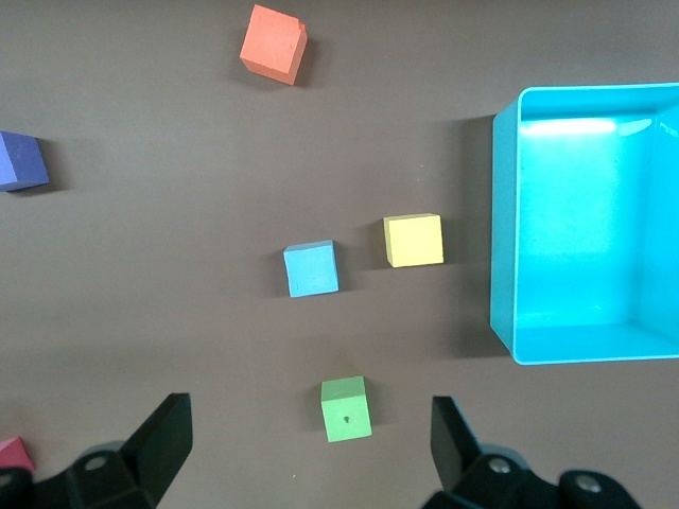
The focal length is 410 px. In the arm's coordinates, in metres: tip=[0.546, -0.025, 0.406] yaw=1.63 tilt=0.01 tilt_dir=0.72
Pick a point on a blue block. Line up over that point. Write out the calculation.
Blue block: at (310, 262)
Going straight down, the gripper lands at: (328, 269)
Gap right in the picture ≈ -0.023 m
Gap up in the picture ≈ 0.008 m
Picture right, in the arm's axes = (cos(yaw), sin(yaw)) = (cos(1.63), sin(1.63)) = (-0.059, 0.998)
Picture up, in the arm's axes = (-sin(yaw), cos(yaw)) = (-0.998, -0.059)
Move = gap right · picture right + gap up · picture up = -0.023 · (-0.059, 0.998) + 0.008 · (-0.998, -0.059) = (-0.007, -0.023) m
Target = tip + move = (0.546, -0.025) + (-0.007, -0.023) = (0.539, -0.048) m
Length of the move = √((-0.007)² + (-0.023)²) = 0.024 m
Lined up before the move (within 0.02 m)? 0.024 ≥ 0.02, so no
